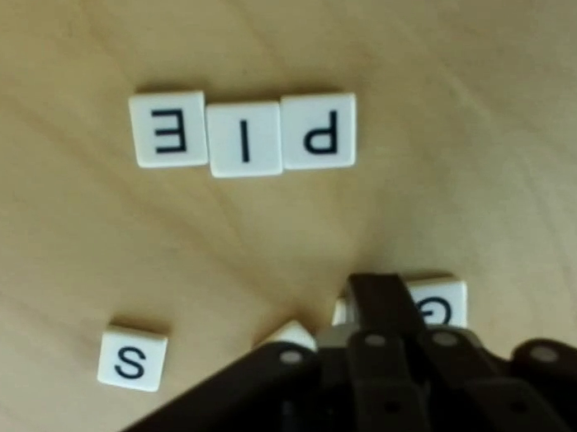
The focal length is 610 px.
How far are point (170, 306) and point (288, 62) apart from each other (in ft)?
0.25

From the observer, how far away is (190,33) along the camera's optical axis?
149 mm

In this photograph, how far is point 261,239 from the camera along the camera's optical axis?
16.9cm

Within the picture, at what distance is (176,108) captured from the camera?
15.1 cm

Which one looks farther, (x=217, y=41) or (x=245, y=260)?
(x=245, y=260)

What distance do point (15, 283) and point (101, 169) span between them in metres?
0.04

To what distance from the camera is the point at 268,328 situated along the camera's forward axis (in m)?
0.18

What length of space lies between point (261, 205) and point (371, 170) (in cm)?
3.1

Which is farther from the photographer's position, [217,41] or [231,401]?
[217,41]

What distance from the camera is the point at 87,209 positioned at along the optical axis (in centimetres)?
16.4

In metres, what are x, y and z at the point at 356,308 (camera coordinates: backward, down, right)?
(-0.150, 0.023, 0.017)

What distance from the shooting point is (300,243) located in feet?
0.56

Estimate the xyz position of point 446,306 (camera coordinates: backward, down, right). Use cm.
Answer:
(-17.5, 2.6, 4.5)

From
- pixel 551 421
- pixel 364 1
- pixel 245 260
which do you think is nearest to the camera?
pixel 551 421

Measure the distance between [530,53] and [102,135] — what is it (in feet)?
0.36

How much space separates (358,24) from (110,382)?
12.3 centimetres

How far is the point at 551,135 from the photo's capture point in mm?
161

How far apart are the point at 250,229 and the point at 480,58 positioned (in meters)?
0.07

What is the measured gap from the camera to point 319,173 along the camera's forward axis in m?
0.16

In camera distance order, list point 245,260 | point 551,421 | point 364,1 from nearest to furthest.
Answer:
point 551,421
point 364,1
point 245,260

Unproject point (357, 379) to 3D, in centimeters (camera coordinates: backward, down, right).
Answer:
(-10.9, 3.0, 1.2)

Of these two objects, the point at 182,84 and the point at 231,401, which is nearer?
the point at 231,401

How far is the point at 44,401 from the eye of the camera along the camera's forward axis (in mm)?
185
